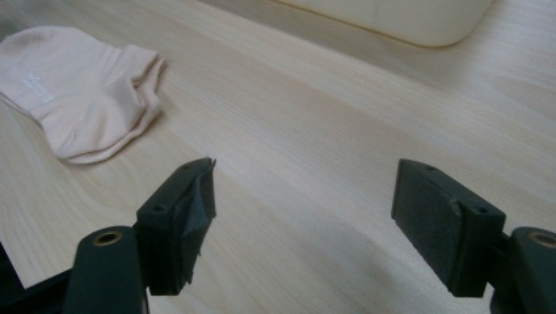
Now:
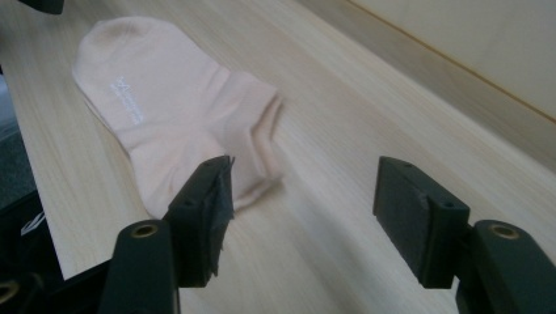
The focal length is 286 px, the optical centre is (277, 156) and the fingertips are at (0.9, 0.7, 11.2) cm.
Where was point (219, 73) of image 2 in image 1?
[113, 53]
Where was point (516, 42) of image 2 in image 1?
out of view
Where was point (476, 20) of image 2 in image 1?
out of view
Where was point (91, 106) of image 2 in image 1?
[6, 100]
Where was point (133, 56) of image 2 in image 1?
[41, 57]
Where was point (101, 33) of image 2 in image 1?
[9, 44]
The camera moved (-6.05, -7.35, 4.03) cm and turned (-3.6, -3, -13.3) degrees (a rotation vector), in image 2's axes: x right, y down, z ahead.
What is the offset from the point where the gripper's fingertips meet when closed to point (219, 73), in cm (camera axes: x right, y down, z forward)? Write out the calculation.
In image 1: (113, 53)
Lens distortion: small
Corrected for the turn = (113, 53) rotated by (3.6, 3, 13.3) degrees = (158, 2)
Parallax in y = 2 - 73 = -71 px
Pixels from centre = 2 - 156 = -154 px
Depth = (focal length * move down - pixels from centre * move ahead) / parallax = (286 * (-7.35) - (-154) * 4.03) / (-71) = (-2102.1 - (-620.62)) / (-71) = -1481.48 / (-71) = 20.9 cm
Right of the camera = (x - centre x) * depth / focal length = (219 - 277) * 20.9 / 286 = -4.2 cm
Down from the camera = (y - centre y) * depth / focal length = (73 - 156) * 20.9 / 286 = -6.1 cm
From the fingertips = (right, down, depth) - fingertips = (-4.2, -6.1, 20.9) - (0.9, 0.7, 11.2) = (-5.1, -6.8, 9.7) cm
Between the fingers? no
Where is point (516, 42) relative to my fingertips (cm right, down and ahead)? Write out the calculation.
In image 1: out of view, so can't triangulate
Depth: about 14.5 cm
Right of the camera = (x - centre x) * depth / focal length = (516 - 277) * 14.5 / 286 = 12.1 cm
Down from the camera = (y - centre y) * depth / focal length = (42 - 156) * 14.5 / 286 = -5.8 cm
From the fingertips = (right, down, depth) - fingertips = (12.1, -5.8, 14.5) - (0.9, 0.7, 11.2) = (11.2, -6.5, 3.3) cm
Between the fingers? no
